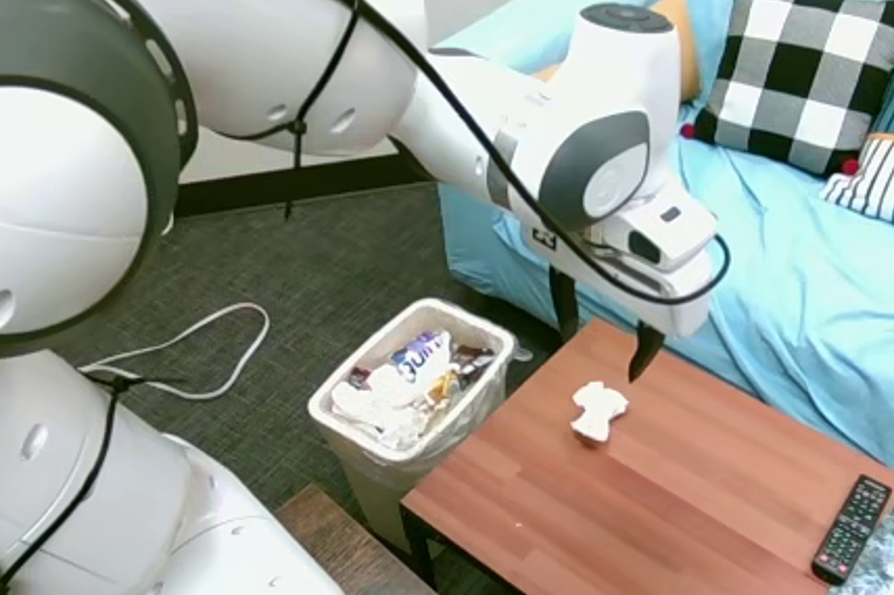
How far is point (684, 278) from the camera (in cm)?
67.2
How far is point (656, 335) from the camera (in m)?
0.77
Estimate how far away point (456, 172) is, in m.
0.61
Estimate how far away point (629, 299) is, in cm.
73.6
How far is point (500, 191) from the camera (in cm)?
58.8
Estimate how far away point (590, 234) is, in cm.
69.1
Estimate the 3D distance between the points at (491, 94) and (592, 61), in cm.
7.3
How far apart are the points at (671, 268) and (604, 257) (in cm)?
8.2
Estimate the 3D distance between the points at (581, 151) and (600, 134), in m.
0.02
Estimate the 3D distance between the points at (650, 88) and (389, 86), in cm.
27.8
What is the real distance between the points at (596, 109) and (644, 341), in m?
0.26
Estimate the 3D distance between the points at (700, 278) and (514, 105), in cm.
22.1
